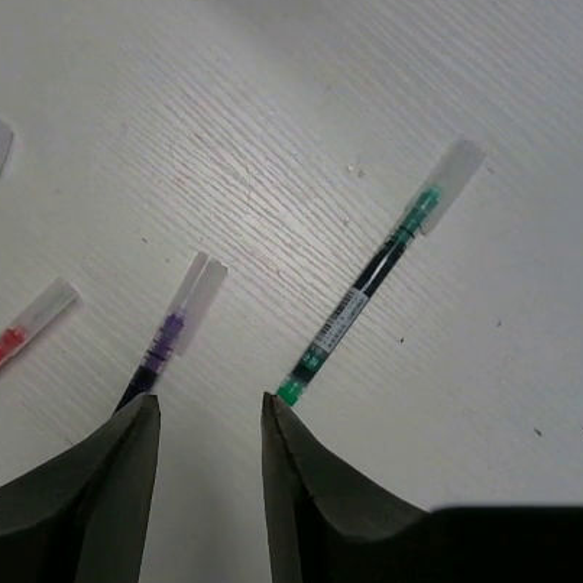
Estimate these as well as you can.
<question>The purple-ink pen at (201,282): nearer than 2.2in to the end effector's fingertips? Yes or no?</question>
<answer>No</answer>
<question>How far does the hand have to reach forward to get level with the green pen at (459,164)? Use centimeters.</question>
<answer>Around 14.1cm</answer>
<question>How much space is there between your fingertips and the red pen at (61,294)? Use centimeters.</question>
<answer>Around 12.6cm</answer>
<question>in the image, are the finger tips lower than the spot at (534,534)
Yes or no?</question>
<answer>No</answer>
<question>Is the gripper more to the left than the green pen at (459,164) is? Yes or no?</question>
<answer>Yes</answer>
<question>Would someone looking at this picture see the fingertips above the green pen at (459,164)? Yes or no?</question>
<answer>No</answer>
